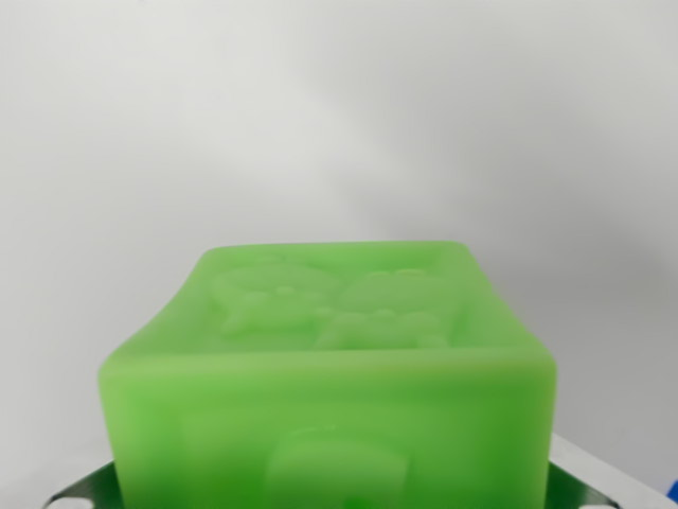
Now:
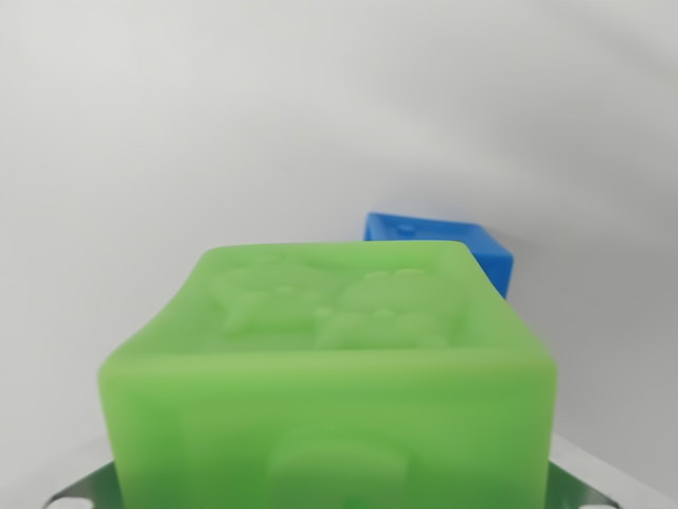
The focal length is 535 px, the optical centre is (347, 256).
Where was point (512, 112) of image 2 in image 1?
out of view
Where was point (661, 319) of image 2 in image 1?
out of view
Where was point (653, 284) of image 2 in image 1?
out of view
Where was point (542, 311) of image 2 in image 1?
out of view
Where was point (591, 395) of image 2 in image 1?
out of view
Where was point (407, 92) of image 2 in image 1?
out of view
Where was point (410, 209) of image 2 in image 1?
out of view
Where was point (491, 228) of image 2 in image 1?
out of view
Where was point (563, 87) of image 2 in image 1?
out of view
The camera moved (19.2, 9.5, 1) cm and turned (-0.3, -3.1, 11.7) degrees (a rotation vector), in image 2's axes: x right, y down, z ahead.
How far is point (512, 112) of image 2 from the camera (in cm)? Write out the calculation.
Same point in image 1: out of view, so can't triangulate
Depth ≈ 23.9 cm
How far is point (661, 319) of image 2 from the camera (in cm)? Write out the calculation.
Same point in image 1: out of view, so can't triangulate
Depth ≈ 26.6 cm
